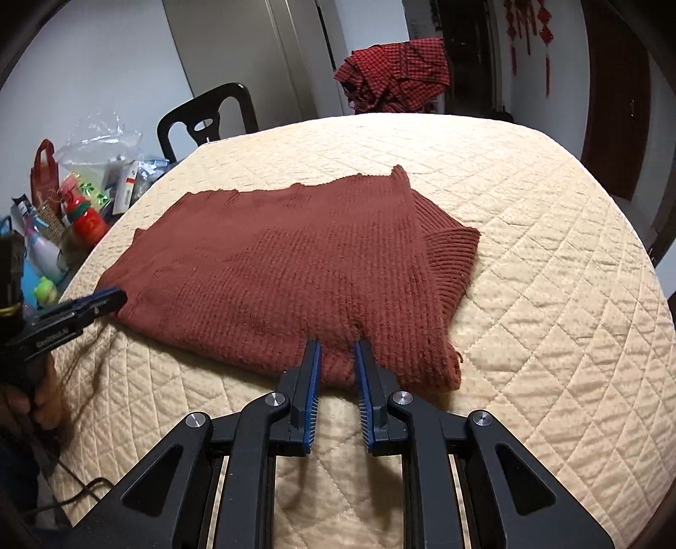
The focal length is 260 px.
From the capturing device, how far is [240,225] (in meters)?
0.22

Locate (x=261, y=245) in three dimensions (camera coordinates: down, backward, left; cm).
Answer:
(-2.8, -18.2, 5.3)

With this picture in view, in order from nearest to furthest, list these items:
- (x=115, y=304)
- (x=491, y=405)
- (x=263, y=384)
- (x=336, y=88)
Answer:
1. (x=491, y=405)
2. (x=263, y=384)
3. (x=115, y=304)
4. (x=336, y=88)

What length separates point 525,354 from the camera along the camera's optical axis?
0.351 ft

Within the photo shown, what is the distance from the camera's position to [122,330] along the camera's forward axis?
0.614 feet

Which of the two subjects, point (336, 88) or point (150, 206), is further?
point (336, 88)

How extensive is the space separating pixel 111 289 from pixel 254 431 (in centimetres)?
22.1

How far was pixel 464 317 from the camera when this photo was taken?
132 millimetres

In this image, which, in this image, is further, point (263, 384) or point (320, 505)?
point (263, 384)

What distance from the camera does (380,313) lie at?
0.12 m

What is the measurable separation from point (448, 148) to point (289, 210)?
0.23 m

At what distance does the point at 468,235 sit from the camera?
5.76 inches

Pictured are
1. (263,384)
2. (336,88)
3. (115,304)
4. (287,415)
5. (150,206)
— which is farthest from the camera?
(336,88)

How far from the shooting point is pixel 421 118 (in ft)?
1.26

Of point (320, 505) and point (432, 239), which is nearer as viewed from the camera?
point (320, 505)

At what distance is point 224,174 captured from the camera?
1.237ft

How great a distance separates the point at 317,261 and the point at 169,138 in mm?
1038

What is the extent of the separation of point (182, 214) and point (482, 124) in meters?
0.49

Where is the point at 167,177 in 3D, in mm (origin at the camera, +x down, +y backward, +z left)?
(-266, -512, 419)

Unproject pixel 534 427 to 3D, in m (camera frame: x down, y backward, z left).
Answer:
(0.068, -0.081, -0.095)

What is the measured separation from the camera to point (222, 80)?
0.81m

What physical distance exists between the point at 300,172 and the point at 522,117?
111.16 inches

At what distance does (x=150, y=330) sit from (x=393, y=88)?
1.05 meters
